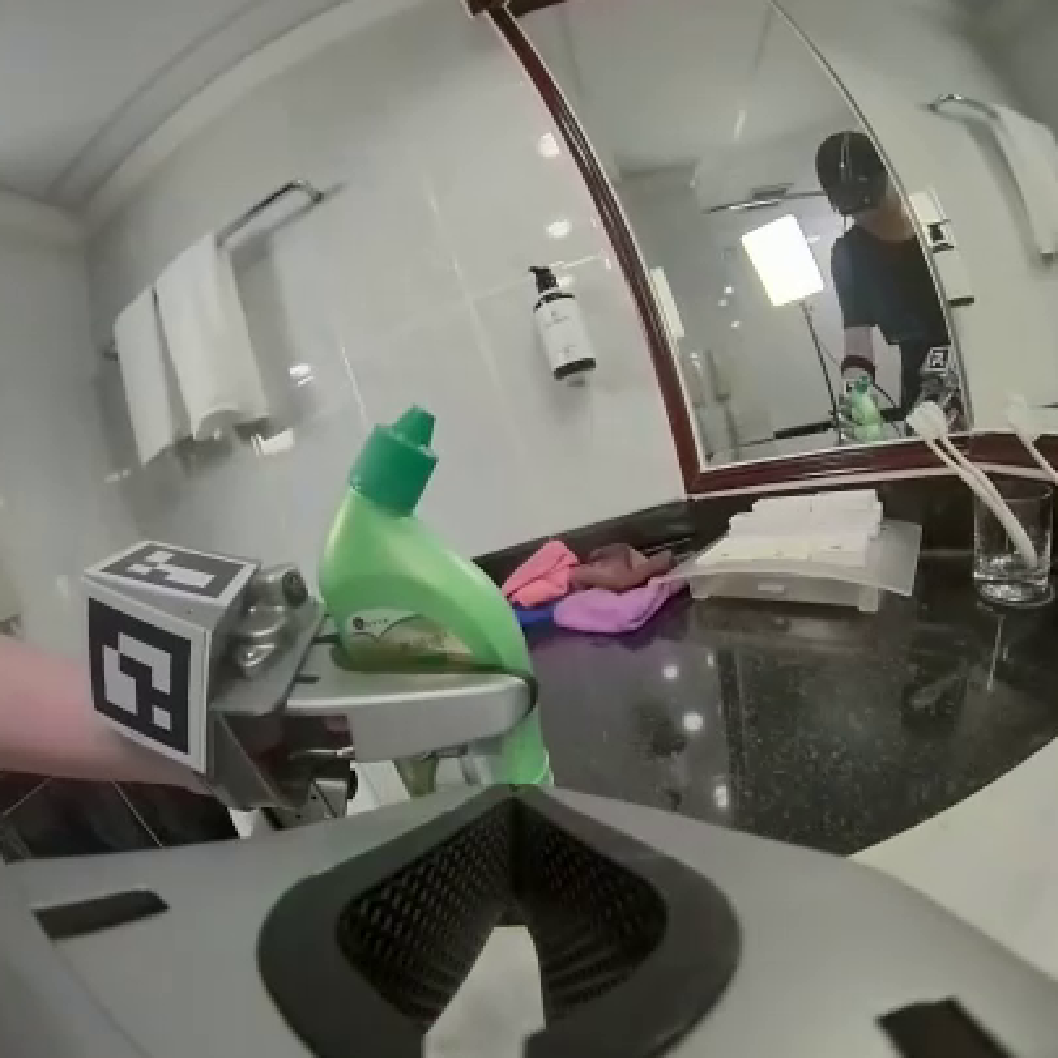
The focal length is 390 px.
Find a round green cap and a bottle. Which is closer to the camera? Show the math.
Round green cap: at (393, 466), depth ≈ 15.2 cm
Bottle: at (562, 330), depth ≈ 48.2 cm
Compare the depths: 15.2 < 48.2
Closer: round green cap
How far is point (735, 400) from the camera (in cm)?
49.3
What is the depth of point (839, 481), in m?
0.391
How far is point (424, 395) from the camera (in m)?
0.595
